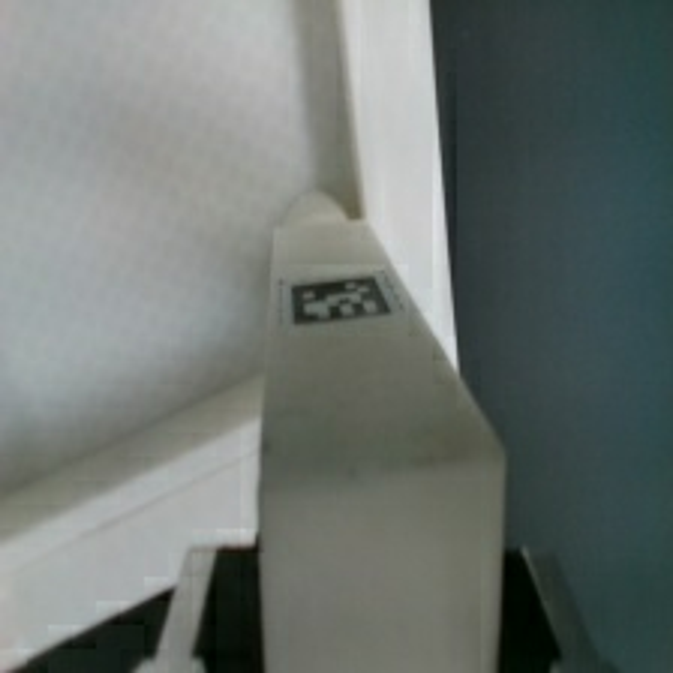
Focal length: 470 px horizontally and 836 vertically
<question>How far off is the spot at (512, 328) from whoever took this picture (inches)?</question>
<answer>Around 8.3 inches.</answer>
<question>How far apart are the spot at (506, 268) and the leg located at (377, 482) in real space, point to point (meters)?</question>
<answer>Around 0.159 meters.</answer>
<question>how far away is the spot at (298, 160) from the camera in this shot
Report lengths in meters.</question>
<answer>Around 0.183 meters.</answer>
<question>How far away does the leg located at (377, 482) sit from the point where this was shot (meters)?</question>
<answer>Around 0.062 meters.</answer>
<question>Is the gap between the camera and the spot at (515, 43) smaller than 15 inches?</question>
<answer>Yes.</answer>
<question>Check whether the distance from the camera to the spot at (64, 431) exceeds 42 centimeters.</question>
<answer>No.</answer>
